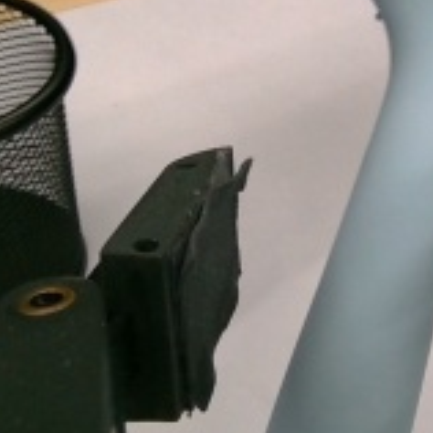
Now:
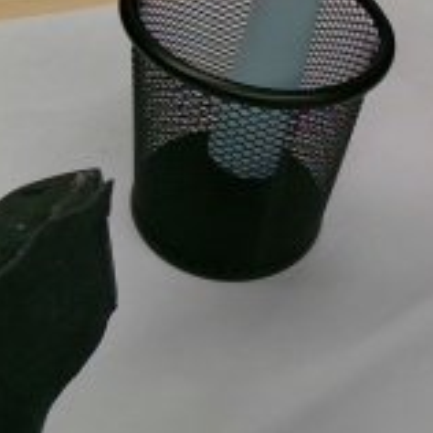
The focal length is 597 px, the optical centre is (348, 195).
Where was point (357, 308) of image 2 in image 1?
hidden
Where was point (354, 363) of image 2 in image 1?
hidden
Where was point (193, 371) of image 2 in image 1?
out of view
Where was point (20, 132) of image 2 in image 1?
out of view
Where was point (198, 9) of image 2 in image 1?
out of view
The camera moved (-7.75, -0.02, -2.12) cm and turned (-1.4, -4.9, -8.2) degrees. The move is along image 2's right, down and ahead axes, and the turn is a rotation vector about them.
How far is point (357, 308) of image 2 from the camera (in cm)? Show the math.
Match in image 1: hidden, so can't triangulate
Depth ≈ 24.6 cm
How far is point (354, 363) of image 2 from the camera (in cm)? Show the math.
Match in image 1: hidden, so can't triangulate
Depth ≈ 22.9 cm
